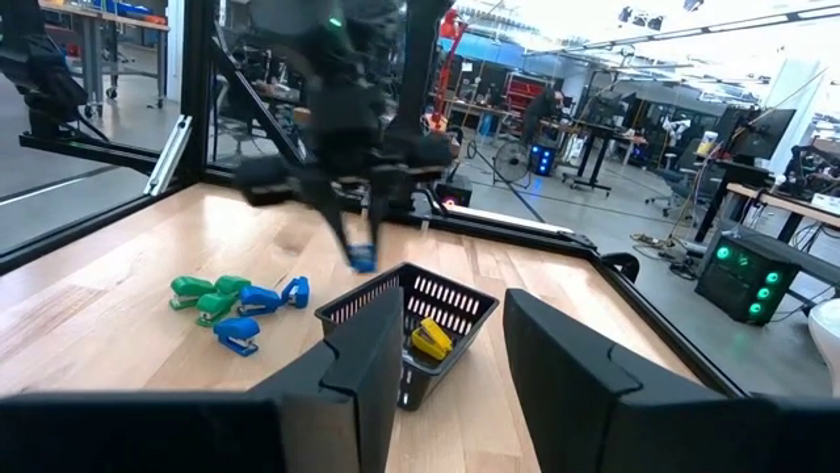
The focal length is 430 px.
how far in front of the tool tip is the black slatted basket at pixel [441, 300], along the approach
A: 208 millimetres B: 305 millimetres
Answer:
B
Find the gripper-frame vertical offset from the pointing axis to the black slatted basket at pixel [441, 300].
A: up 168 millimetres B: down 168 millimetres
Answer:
B
